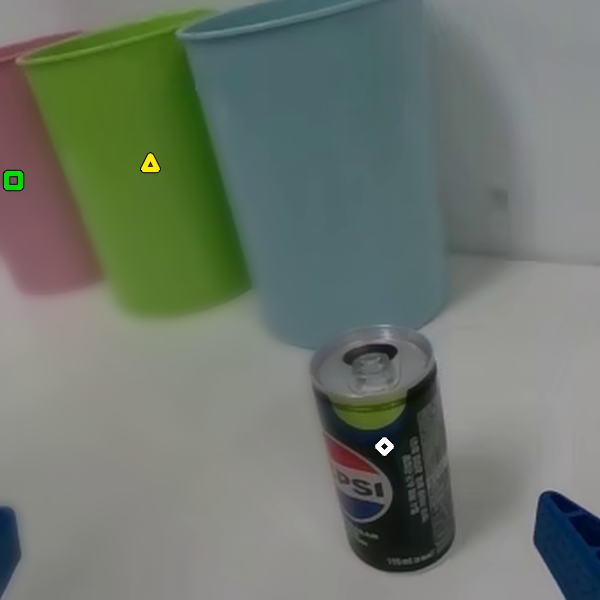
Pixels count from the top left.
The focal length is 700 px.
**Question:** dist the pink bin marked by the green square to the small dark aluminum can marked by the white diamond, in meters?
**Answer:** 0.48 meters

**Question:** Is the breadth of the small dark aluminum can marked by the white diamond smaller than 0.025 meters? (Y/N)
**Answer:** N

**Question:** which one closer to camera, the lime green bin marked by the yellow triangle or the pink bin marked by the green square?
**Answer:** The lime green bin

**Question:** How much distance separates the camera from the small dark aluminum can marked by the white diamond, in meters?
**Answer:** 0.28 meters

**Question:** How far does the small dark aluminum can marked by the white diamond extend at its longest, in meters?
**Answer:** 0.11 meters

